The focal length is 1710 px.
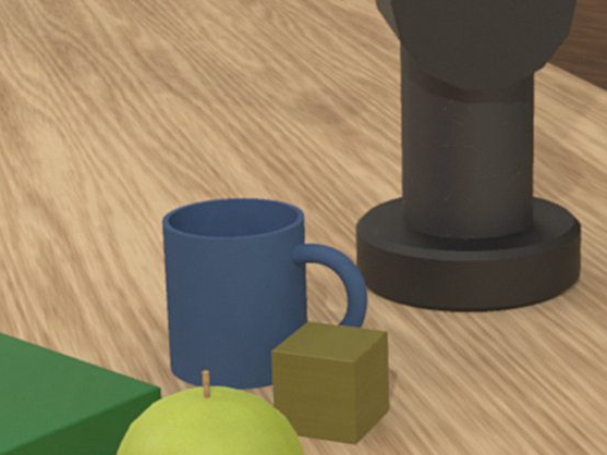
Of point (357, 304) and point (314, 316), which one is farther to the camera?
point (314, 316)

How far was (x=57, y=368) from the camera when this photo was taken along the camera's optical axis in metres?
0.800

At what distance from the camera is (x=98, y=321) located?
929 mm

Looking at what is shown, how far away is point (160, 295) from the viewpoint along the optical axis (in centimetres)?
96.7

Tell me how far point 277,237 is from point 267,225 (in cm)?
5.6

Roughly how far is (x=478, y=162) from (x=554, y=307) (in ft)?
0.293

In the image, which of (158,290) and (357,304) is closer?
(357,304)

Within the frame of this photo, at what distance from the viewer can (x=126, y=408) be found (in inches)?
29.98

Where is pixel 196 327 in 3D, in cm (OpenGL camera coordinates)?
(-5.2, -4.8, -82.7)

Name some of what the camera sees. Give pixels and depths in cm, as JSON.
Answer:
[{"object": "mug", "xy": [242, 287], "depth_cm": 81.5}, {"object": "cube", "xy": [331, 381], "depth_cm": 76.0}]

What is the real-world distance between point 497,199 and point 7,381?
0.295 meters

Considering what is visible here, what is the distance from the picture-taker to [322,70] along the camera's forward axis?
1544mm

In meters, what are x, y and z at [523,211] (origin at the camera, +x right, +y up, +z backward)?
(0.122, 0.009, -0.946)

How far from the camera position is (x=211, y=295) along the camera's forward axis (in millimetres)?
818

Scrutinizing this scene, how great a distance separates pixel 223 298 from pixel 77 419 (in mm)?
108

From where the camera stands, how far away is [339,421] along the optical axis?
0.764 m

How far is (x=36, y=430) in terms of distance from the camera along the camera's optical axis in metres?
0.732
